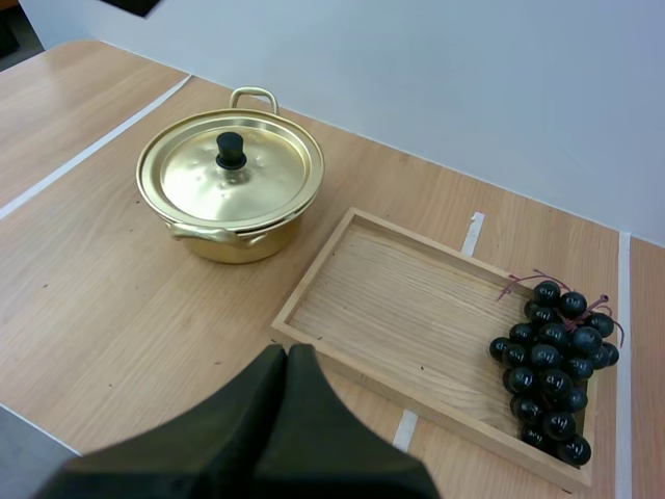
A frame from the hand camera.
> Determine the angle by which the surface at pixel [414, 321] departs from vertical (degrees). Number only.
90
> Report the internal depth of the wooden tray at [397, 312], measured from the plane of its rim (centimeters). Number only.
1.6
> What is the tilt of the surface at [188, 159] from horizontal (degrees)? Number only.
12
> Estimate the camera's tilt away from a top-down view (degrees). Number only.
38
